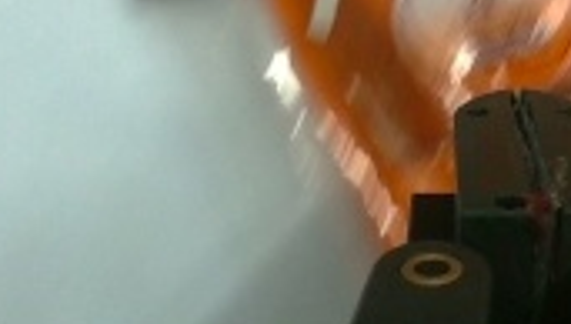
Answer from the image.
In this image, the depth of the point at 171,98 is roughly 16cm.
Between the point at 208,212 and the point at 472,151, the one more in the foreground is the point at 472,151.
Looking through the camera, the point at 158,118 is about 15cm away.
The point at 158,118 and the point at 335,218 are 4cm apart.
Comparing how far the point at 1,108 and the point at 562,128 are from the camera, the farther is the point at 1,108.
